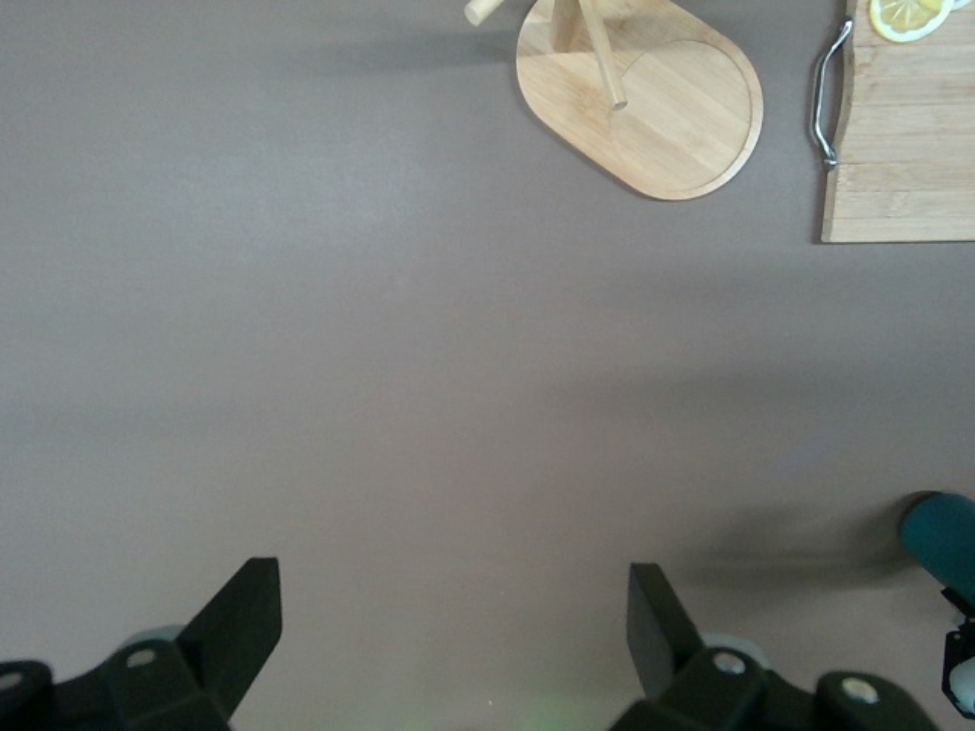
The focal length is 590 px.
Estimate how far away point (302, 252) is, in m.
0.541
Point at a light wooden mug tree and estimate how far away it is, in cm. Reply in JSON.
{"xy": [672, 122], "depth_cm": 49.8}
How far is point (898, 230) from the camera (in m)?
0.506
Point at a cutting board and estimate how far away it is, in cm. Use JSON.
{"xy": [902, 181], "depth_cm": 49.6}
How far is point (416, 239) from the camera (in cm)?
53.5
